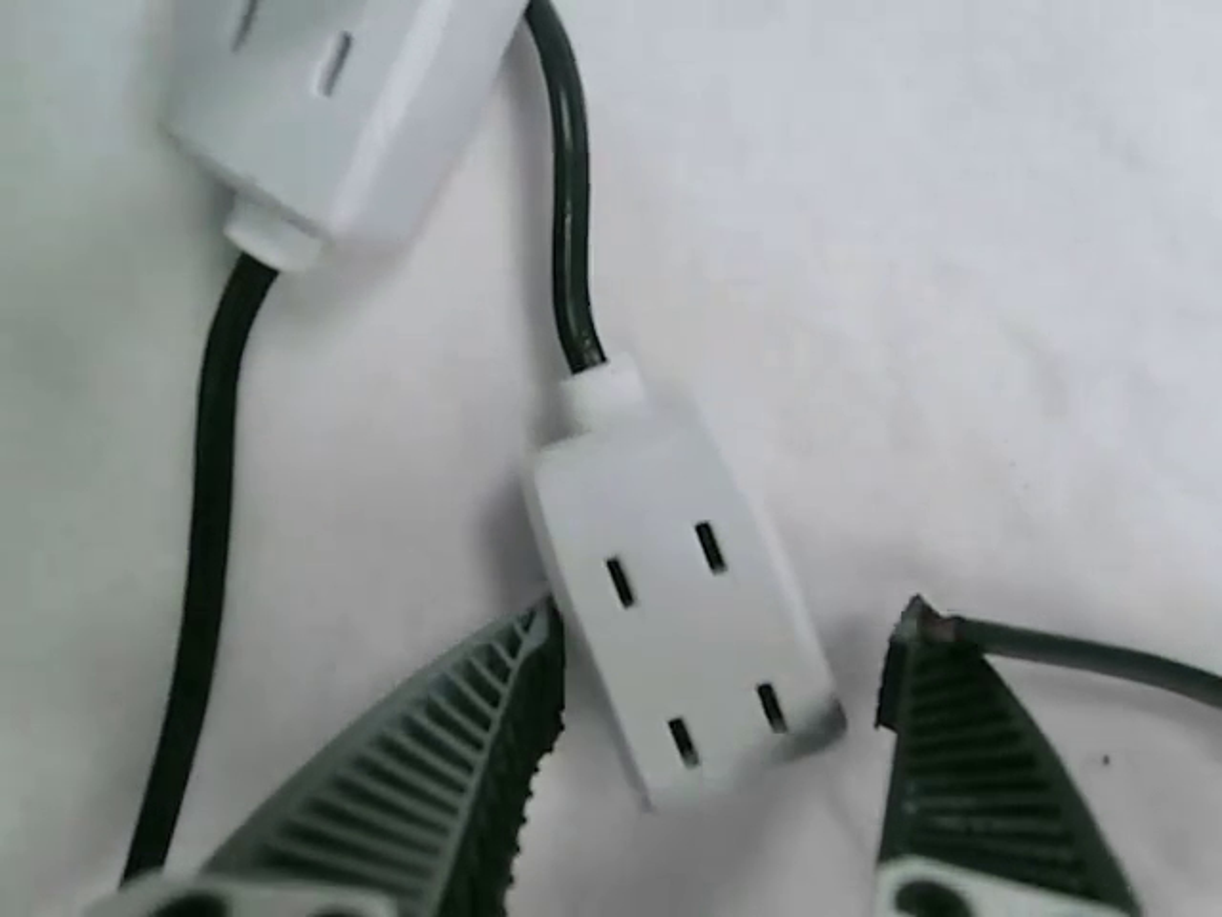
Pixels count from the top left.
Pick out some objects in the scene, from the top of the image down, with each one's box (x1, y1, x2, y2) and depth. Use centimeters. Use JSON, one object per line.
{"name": "white power outlet", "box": [166, 0, 527, 269], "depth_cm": 9.5}
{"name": "black power cord", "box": [525, 0, 605, 373], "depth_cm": 12.1}
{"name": "black power cord", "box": [122, 254, 277, 883], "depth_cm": 12.0}
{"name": "white power outlet", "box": [527, 363, 844, 808], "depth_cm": 11.2}
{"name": "black power cord", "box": [920, 609, 1222, 709], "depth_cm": 12.8}

